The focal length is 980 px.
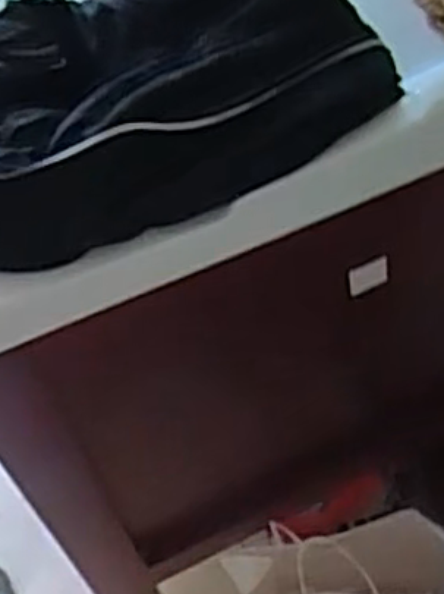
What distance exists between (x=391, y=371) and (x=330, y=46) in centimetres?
42.7

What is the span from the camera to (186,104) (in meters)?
0.477

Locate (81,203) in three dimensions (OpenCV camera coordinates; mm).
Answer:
(-67, -45, 476)

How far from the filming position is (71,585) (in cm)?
122.6

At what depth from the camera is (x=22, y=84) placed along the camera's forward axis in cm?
51.3

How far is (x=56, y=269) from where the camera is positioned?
492 millimetres

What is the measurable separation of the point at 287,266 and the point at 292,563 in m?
0.324

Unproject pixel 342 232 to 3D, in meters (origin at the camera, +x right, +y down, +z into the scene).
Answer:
(0.098, -0.053, 0.795)

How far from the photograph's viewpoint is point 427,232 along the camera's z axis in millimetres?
800

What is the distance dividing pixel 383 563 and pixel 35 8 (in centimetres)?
65.7

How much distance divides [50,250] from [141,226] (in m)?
0.045

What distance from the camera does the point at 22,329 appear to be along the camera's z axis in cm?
50.0

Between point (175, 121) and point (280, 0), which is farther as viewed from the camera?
point (280, 0)

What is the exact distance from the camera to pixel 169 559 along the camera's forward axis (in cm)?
88.9

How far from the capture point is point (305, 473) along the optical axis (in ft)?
2.996

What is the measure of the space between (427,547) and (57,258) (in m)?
0.603

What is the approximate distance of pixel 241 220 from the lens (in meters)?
0.501

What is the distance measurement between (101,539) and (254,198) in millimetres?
473

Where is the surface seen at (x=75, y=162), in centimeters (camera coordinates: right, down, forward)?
(-6.7, -6.3, 45.8)

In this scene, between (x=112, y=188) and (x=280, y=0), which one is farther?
(x=280, y=0)
